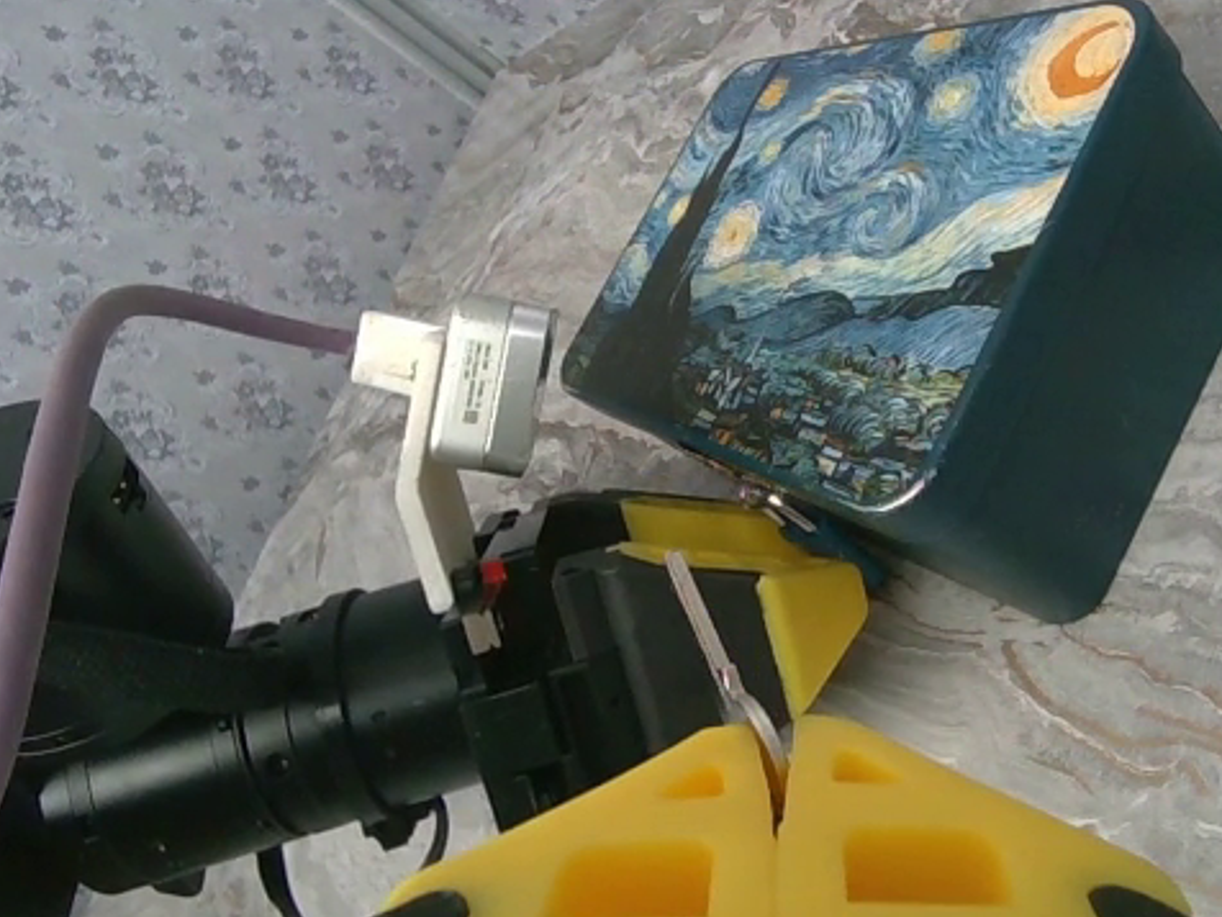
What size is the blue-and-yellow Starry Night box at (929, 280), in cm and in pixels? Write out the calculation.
Actual size ≈ 12.2 cm
Endpoints: (820, 506), (1061, 9)
Size in the image = √((1061 − 820)² + (506 − 9)²) = 552 px
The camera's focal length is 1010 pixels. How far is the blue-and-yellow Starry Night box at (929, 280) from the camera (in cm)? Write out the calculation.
Depth = focal length × actual size ÷ size in the image = 1010 × 12.2 ÷ 552 = 22.3 cm
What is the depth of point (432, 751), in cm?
21.7
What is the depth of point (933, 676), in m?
0.27
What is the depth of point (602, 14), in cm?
74.1
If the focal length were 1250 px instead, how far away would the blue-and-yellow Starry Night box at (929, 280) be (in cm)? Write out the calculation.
Depth = focal length × actual size ÷ size in the image = 1250 × 12.2 ÷ 552 = 27.6 cm
